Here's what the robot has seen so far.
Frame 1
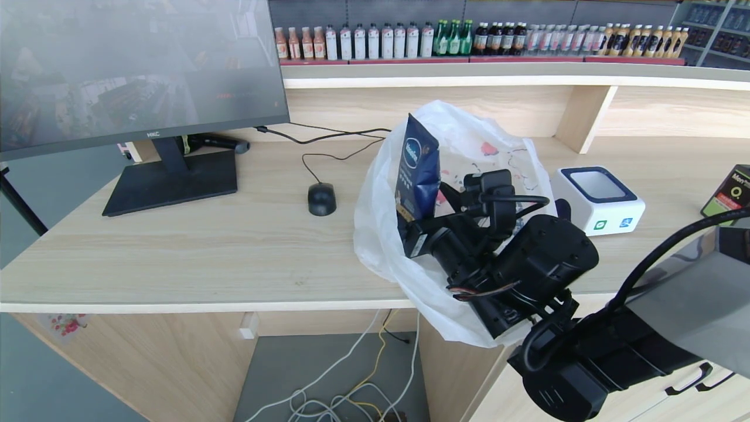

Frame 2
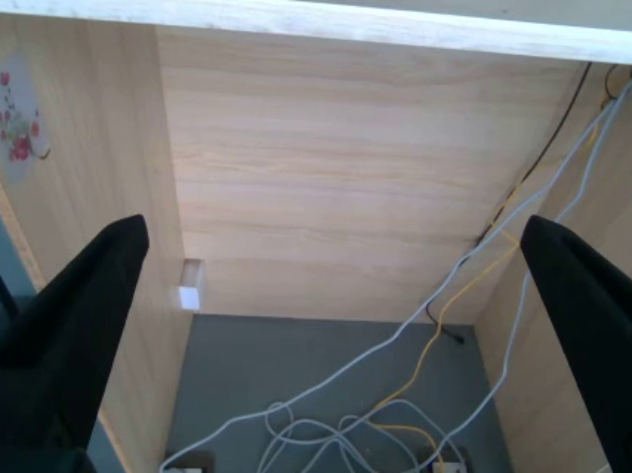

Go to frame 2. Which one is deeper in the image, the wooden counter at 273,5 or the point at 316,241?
The point at 316,241.
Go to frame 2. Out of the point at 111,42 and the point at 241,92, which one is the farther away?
The point at 241,92.
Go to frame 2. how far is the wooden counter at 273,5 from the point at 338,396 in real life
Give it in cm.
102 cm.
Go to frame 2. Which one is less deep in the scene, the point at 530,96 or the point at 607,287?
The point at 607,287.
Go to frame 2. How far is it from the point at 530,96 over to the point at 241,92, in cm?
48 cm.
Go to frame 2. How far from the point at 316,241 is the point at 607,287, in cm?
96 cm.
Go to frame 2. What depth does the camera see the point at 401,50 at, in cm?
78 cm.
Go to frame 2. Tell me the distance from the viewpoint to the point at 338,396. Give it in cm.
113 cm.
